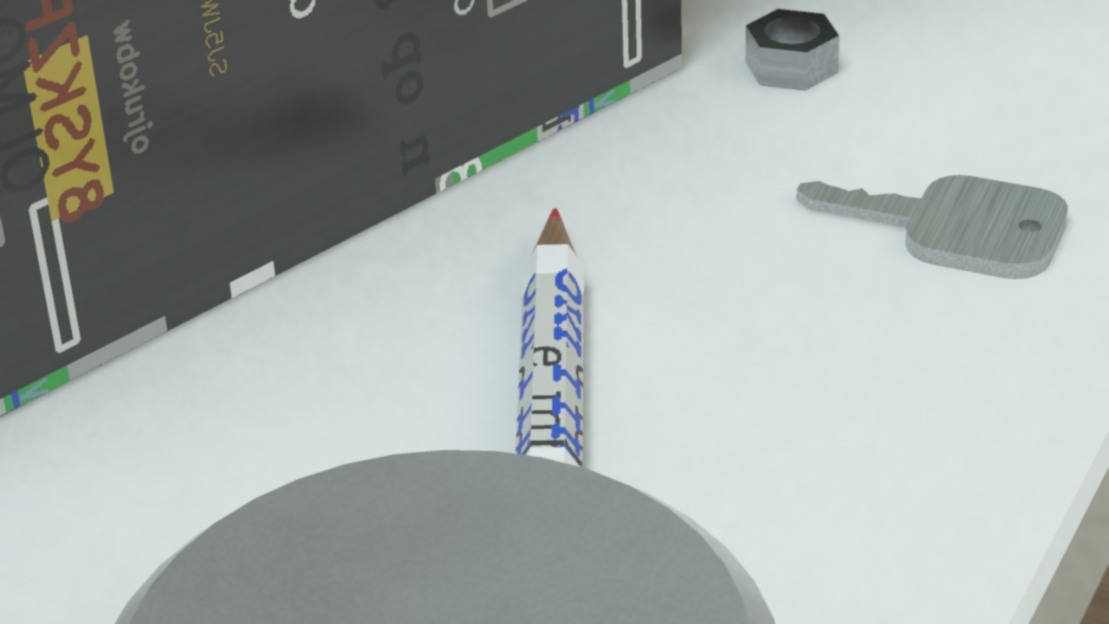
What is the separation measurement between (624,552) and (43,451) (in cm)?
12.0

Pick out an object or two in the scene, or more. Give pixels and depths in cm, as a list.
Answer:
- nut (792, 48): 47.2 cm

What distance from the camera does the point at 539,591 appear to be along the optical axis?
1.011 feet

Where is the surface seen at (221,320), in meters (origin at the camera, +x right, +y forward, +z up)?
(-0.057, 0.421, -0.001)

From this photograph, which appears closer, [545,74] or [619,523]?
[619,523]

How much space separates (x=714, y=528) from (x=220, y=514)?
2.96 inches

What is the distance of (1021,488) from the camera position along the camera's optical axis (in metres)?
0.376

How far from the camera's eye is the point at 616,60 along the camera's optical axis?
1.539ft

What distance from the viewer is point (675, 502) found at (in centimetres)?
37.6

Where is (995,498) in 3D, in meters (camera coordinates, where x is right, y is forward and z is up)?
(0.067, 0.374, -0.028)

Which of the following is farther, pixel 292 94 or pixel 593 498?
pixel 292 94

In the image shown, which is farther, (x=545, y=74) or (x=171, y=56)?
(x=545, y=74)

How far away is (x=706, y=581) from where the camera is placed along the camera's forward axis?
1.013 feet

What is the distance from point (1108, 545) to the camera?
399 millimetres

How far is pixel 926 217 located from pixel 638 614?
14.9 cm

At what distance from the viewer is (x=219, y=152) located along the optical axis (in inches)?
16.10

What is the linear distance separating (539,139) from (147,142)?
0.297 feet

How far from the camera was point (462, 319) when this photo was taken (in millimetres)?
418
